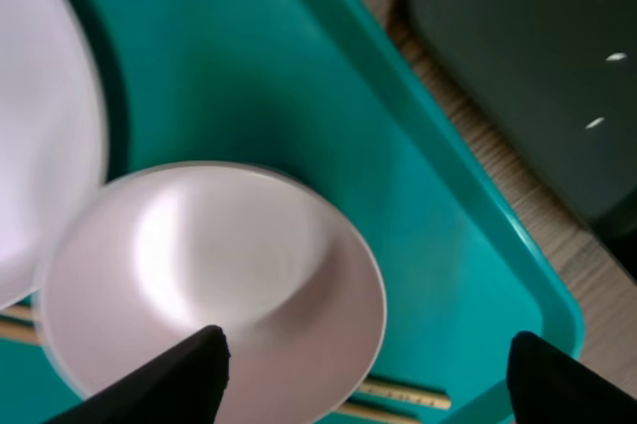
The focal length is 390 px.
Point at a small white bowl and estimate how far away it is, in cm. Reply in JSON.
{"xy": [207, 243], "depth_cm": 17.3}
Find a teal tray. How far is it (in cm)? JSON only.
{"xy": [266, 80], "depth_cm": 15.8}
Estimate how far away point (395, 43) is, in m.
0.161
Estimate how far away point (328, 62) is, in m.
0.159
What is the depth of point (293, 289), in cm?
18.9
